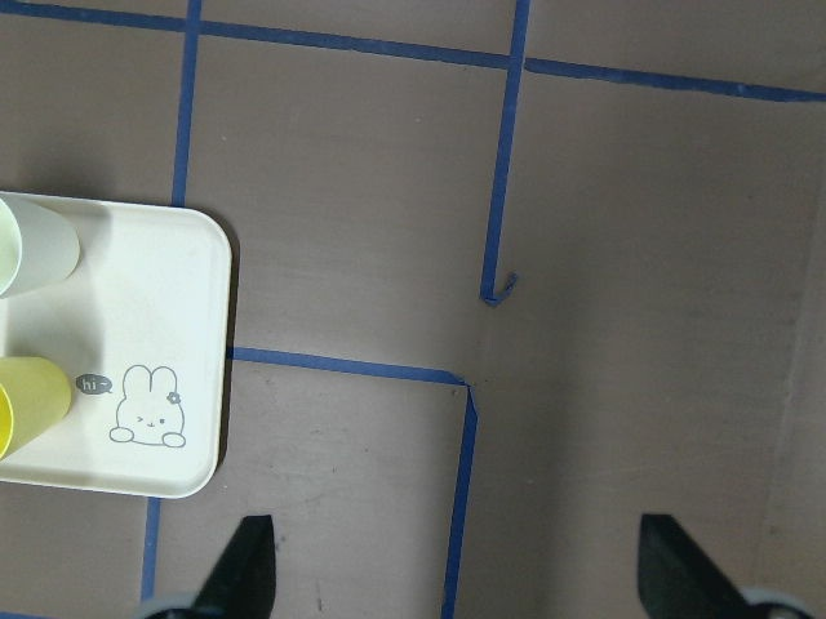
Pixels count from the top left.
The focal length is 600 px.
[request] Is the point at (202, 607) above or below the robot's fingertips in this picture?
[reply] below
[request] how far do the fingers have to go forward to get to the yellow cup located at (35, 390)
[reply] about 9.9 inches
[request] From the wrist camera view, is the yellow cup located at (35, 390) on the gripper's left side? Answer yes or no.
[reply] yes
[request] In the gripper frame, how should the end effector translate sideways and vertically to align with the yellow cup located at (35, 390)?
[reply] left 11.0 inches; down 1.0 inches
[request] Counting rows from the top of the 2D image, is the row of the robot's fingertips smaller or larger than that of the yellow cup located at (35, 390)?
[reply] larger
